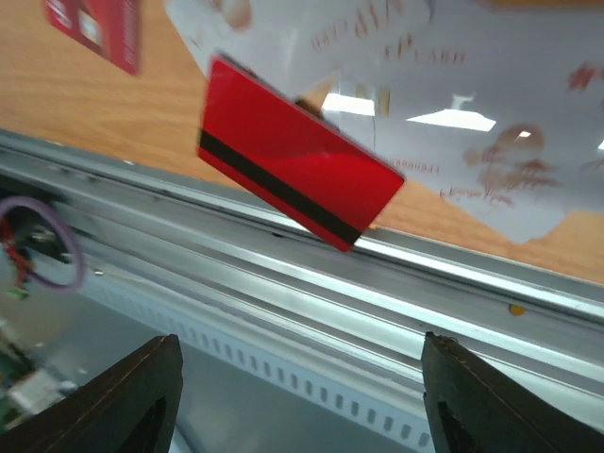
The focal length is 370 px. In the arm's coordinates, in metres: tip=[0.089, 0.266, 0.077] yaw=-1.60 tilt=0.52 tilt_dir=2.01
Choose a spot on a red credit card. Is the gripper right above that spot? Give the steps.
Red credit card: at (262, 141)
Going straight down, the gripper lands at: (385, 208)
Offset right in the picture ≈ -0.055 m
Offset up in the picture ≈ 0.017 m
Picture right, in the arm's axes = (cos(yaw), sin(yaw)) = (cos(-1.60), sin(-1.60)) = (-0.029, -1.000)
Picture up, in the arm's axes = (-sin(yaw), cos(yaw)) = (1.000, -0.029)
Move = offset right · picture right + offset up · picture up = -0.055 · (-0.029, -1.000) + 0.017 · (1.000, -0.029) = (0.019, 0.055) m
New position = tip + move = (0.089, 0.266) + (0.019, 0.055) = (0.108, 0.321) m
Length of the move = √(0.019² + 0.055²) = 0.058 m
Lined up (within 0.02 m)? 0.058 ≥ 0.02, so no
